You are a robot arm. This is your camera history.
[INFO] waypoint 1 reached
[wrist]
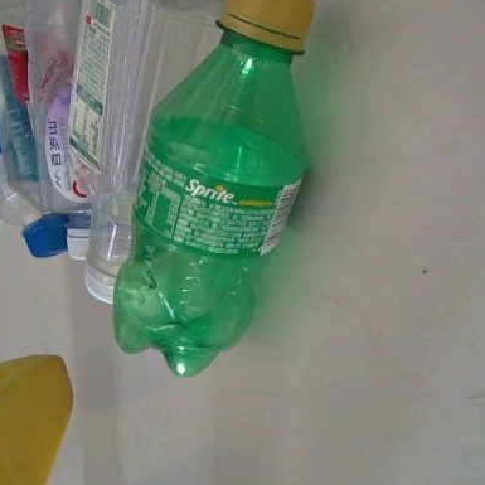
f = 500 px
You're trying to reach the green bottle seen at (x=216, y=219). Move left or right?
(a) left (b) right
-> (a) left
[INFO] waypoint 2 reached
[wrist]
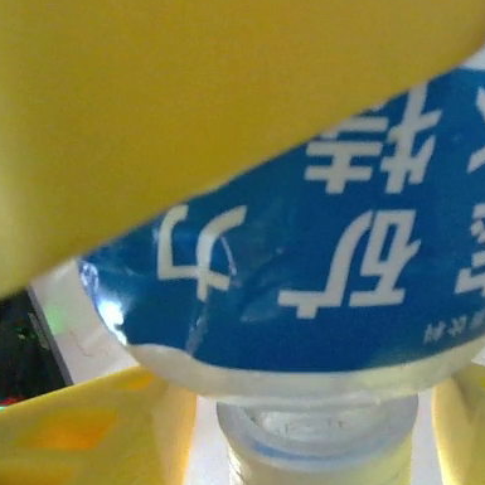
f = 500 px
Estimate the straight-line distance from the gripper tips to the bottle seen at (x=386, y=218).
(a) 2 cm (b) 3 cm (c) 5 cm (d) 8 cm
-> (c) 5 cm
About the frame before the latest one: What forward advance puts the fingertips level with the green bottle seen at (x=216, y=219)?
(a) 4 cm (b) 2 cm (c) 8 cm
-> (c) 8 cm
